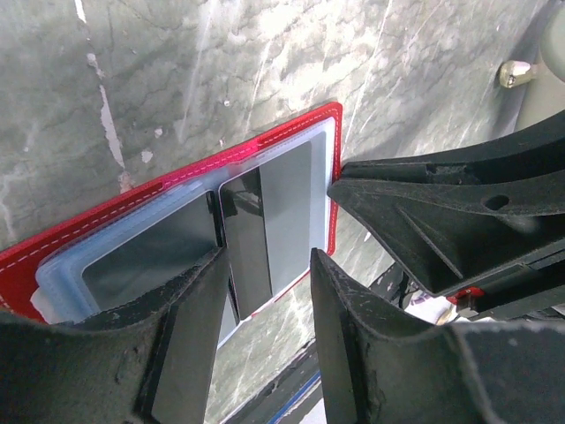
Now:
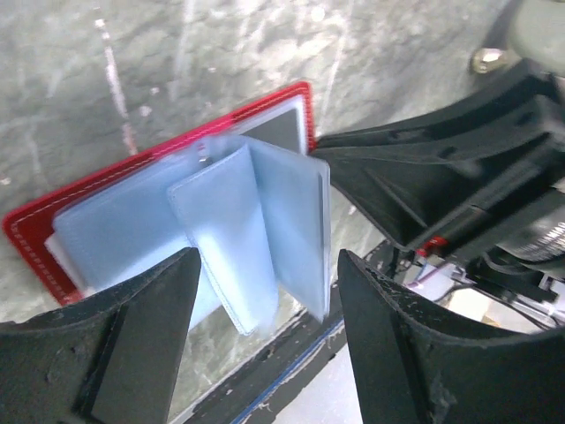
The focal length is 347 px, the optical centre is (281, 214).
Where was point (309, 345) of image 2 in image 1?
[313, 374]
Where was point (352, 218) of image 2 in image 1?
[367, 245]
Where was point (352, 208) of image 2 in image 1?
[368, 235]
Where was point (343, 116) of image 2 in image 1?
[367, 141]
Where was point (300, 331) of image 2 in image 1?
[306, 361]
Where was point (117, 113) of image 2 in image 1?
[112, 162]
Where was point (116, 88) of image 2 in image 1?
[111, 134]
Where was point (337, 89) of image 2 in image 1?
[362, 114]
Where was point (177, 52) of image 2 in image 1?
[187, 86]
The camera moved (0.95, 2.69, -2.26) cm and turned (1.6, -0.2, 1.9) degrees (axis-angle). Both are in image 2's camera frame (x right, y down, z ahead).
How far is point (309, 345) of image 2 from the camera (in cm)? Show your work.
In image 1: (313, 374)
Lens distortion: small
Without the rotation = (313, 374) rotated by (-1.6, 0.2, -1.9) degrees = (320, 385)
Parallax in y = 385 - 345 = 40 px
Pixels from centre = 385 - 214 = 171 px
Depth = (focal length × move down - pixels from centre × move ahead) / parallax = (347 × 2.69 - 171 × (-2.26)) / 40 = (933.43 - (-386.46)) / 40 = 1319.89 / 40 = 33.0 cm
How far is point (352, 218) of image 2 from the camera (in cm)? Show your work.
In image 1: (367, 245)
Lens distortion: small
Without the rotation = (367, 245) rotated by (-1.6, 0.2, -1.9) degrees = (370, 252)
Parallax in y = 252 - 218 = 34 px
Pixels from centre = 252 - 214 = 38 px
Depth = (focal length × move down - pixels from centre × move ahead) / parallax = (347 × 2.69 - 38 × (-2.26)) / 34 = (933.43 - (-85.88)) / 34 = 1019.31 / 34 = 30.0 cm
